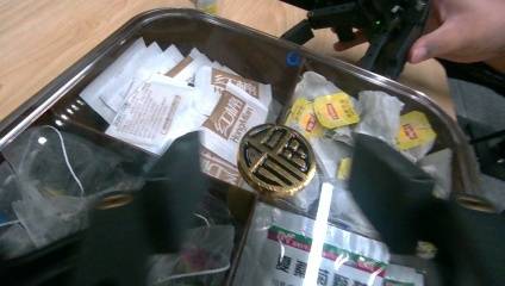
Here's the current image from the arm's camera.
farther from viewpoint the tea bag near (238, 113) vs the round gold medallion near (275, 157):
the tea bag
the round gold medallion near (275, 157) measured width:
3.2 cm
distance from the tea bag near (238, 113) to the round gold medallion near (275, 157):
9.3 cm
